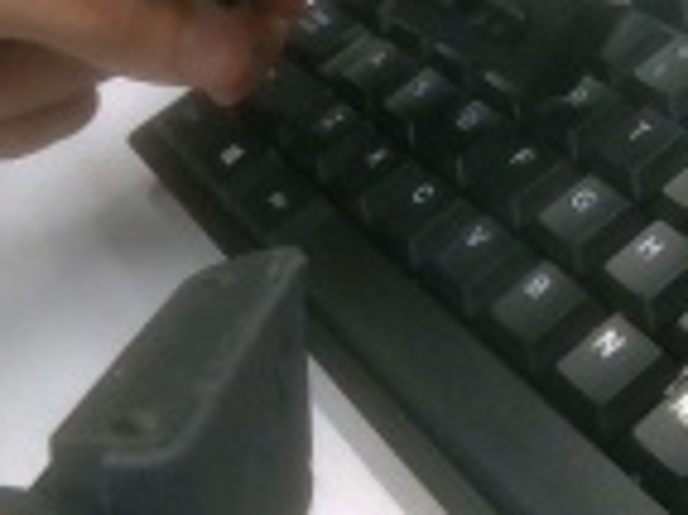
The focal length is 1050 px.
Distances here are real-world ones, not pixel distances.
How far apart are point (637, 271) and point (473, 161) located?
4.9cm

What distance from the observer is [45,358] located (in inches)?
10.00

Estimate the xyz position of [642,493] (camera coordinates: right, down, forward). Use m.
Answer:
(0.045, 0.035, 0.151)

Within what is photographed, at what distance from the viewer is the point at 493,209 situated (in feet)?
0.676

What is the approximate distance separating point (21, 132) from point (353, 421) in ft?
0.337

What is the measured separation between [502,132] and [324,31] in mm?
69

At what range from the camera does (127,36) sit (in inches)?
8.10

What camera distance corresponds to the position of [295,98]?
25.2cm

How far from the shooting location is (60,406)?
242 mm

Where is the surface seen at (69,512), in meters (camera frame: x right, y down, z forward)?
(-0.017, 0.017, 0.071)

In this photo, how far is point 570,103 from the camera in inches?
8.30

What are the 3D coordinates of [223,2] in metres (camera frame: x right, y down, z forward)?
(-0.022, -0.049, 0.207)

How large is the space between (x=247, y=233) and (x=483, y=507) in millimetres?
91

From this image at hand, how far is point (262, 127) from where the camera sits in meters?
0.252

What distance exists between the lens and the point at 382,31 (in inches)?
10.11

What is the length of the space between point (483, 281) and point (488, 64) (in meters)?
0.043

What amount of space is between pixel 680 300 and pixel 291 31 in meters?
0.136

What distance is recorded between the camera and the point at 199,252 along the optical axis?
258 mm
